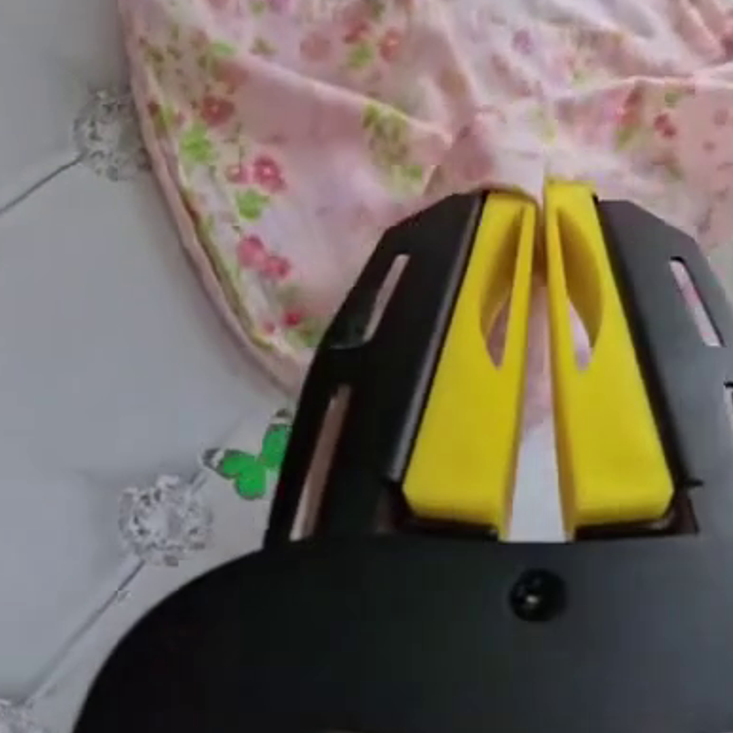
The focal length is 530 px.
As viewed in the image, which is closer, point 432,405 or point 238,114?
point 432,405

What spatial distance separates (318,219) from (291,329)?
5.2cm

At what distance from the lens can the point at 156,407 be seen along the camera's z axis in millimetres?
219

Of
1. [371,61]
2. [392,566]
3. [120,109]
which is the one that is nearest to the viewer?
[392,566]

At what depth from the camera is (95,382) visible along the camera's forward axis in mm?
206

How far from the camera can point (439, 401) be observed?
3.13 inches

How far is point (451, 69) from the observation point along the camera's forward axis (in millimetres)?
245

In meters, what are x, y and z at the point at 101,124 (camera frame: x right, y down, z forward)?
(-0.112, -0.084, 0.194)

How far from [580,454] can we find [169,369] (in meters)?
0.18

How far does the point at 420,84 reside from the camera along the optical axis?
0.24 m

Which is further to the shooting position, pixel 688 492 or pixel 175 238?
pixel 175 238

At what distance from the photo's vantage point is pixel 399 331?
0.287 feet

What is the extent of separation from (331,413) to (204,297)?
0.521 ft

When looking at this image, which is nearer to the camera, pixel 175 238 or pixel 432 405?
pixel 432 405

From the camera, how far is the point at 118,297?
208mm

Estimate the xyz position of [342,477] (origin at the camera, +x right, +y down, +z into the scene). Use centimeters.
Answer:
(-0.4, 1.5, 7.6)

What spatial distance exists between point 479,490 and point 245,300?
0.17 metres

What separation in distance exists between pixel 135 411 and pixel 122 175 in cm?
9.0

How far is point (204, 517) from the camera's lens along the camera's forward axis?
0.23 m

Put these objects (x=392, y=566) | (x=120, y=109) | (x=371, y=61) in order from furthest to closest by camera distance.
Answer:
(x=371, y=61) > (x=120, y=109) > (x=392, y=566)

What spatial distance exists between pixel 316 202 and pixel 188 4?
10.5 cm

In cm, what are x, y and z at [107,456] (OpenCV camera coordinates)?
(-10.2, 4.0, 21.0)

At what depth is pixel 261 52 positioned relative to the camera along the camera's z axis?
212 millimetres
